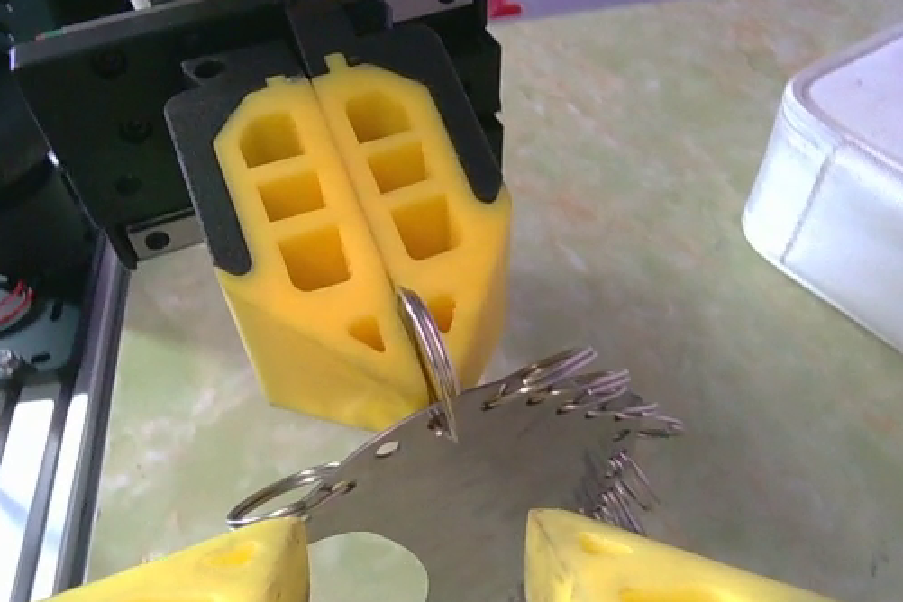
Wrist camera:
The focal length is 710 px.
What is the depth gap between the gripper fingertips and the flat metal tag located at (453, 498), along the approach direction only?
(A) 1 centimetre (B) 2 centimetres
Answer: B
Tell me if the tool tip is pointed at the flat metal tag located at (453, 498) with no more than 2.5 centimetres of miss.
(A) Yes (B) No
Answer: A
